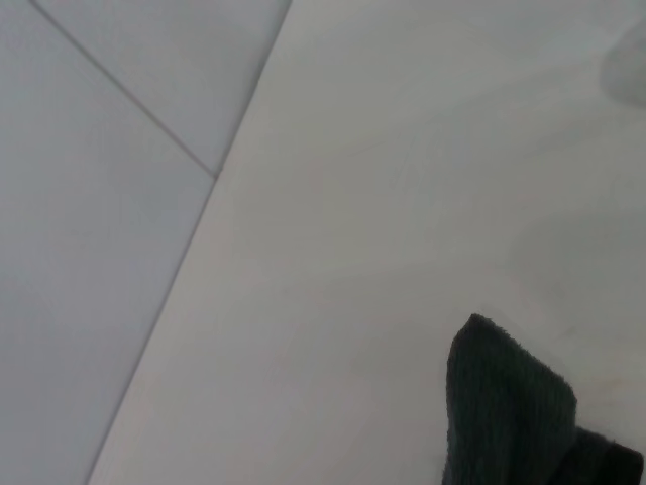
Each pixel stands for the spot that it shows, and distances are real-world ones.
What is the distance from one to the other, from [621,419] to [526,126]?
0.16 metres

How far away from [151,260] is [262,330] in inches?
4.35

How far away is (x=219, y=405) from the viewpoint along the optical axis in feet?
1.05

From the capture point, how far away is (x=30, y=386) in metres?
0.33

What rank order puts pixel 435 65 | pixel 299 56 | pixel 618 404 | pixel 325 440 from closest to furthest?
pixel 618 404, pixel 325 440, pixel 435 65, pixel 299 56

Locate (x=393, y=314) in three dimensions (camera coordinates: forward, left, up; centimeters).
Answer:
(29.2, -3.6, -3.3)

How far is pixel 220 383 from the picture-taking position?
1.086 feet

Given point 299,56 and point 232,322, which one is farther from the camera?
point 299,56

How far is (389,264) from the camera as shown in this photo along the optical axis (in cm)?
31.3

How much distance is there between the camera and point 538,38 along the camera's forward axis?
353 millimetres

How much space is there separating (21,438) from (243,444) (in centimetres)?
12.0

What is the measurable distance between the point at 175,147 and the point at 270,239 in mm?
112

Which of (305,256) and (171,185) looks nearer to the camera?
(305,256)

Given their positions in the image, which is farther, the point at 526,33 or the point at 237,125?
the point at 237,125

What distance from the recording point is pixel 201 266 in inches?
16.07

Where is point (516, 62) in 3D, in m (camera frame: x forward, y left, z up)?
(0.352, -0.113, 0.104)

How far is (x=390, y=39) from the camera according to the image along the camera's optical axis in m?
0.45

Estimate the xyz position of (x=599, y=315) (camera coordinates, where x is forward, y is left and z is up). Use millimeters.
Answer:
(235, -107, -27)

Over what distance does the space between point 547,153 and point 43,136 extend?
27.6 centimetres

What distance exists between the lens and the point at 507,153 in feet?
1.03

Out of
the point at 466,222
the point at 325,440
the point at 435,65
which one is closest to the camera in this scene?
the point at 325,440

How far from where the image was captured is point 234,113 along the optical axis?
0.50 metres

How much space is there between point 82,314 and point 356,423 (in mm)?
183
